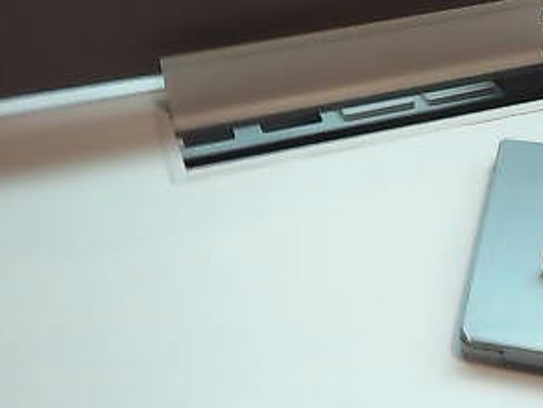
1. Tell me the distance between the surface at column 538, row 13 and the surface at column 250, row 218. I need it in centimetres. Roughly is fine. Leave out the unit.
37
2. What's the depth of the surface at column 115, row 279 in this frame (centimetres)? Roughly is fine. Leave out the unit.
60
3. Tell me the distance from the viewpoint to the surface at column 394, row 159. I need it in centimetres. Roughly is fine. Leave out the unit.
68
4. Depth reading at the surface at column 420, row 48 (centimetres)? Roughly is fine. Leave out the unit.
79
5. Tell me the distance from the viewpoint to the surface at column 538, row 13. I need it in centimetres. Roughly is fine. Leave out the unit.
79
